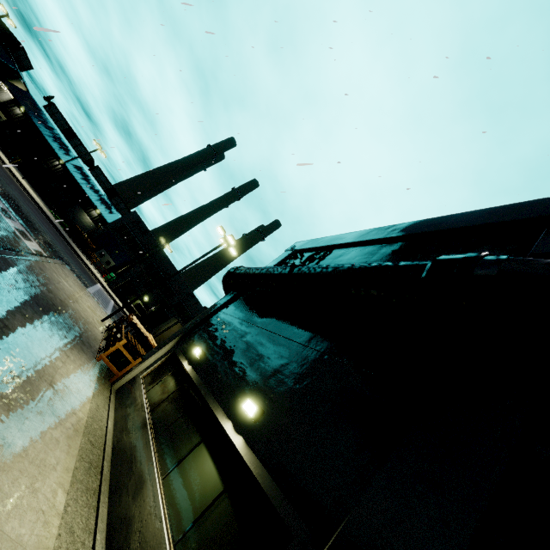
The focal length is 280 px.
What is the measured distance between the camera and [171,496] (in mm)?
4949

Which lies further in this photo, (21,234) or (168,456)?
(21,234)

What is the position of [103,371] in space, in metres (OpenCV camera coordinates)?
(-6.95, 3.92, 11.14)

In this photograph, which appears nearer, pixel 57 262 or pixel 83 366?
pixel 83 366

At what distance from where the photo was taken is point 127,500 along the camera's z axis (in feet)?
17.2

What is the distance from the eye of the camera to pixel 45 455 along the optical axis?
466 cm

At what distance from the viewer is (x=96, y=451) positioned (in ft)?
21.4

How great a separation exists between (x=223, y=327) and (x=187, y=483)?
5.83 m

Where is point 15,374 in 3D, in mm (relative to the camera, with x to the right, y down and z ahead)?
(-5164, 1978, 5480)

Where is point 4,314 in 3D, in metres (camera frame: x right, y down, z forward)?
(-6.60, 0.98, 6.72)

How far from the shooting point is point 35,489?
400cm

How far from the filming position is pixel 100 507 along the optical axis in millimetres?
5172

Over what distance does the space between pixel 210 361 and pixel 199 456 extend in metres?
3.32

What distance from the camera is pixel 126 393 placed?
984cm

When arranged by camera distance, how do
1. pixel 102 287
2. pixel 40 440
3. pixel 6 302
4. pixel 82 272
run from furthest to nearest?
pixel 102 287, pixel 82 272, pixel 6 302, pixel 40 440

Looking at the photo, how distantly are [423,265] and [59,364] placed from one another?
365 inches

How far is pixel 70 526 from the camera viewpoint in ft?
14.2

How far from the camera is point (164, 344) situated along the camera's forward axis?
1187cm

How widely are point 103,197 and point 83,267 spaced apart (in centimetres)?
2550

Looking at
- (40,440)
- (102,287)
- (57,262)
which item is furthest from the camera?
(102,287)

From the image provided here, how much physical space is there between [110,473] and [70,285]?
44.1 feet

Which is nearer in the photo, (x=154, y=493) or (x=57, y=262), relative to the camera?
(x=154, y=493)

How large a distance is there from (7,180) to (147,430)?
1169 inches
